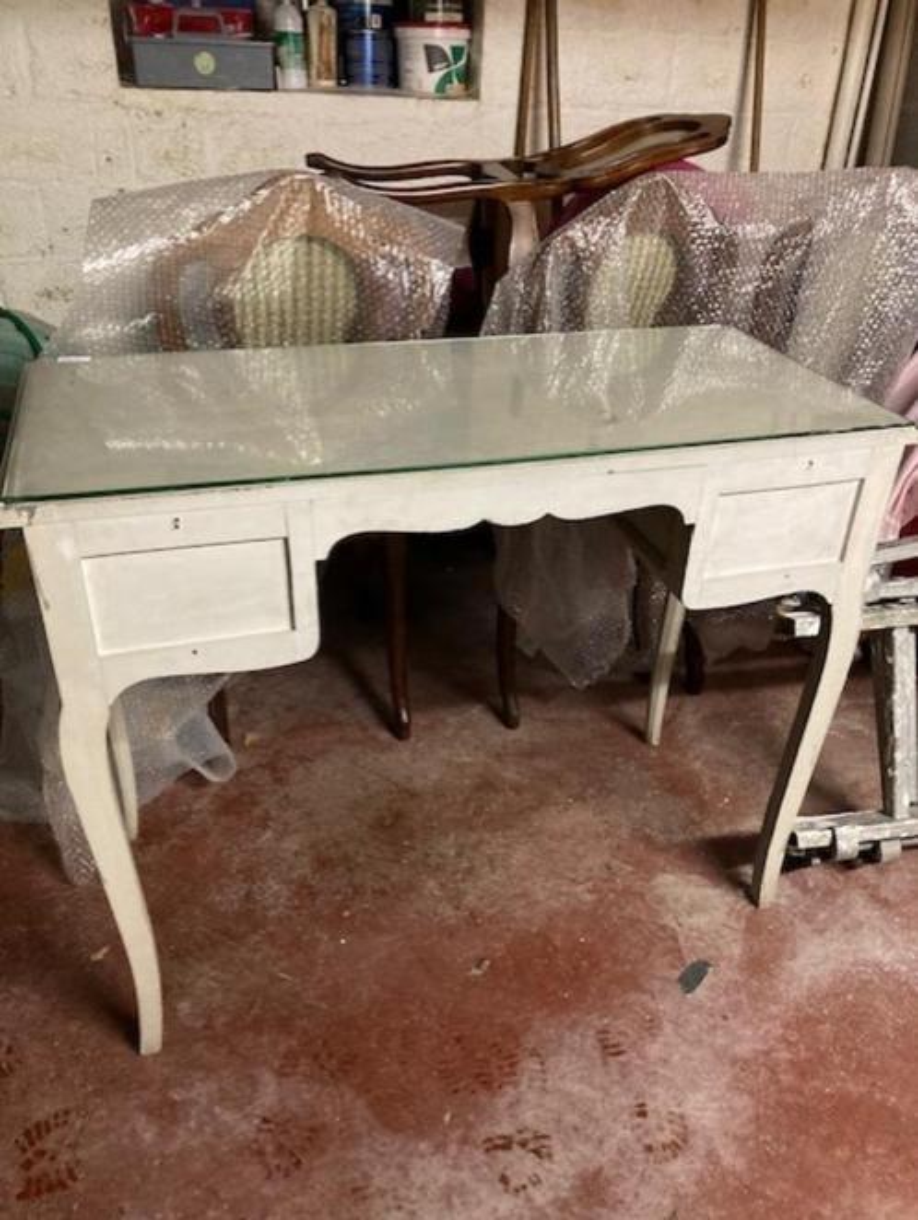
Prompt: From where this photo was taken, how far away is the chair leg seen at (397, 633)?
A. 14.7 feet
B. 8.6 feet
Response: B

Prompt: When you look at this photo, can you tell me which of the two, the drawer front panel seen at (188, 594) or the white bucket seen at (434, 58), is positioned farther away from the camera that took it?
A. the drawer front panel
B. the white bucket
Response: B

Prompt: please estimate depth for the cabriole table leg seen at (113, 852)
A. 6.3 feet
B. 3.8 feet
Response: A

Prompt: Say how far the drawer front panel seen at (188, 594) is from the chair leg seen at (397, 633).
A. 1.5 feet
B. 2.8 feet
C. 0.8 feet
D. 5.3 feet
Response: B

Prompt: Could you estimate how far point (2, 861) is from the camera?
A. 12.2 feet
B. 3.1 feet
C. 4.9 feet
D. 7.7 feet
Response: D

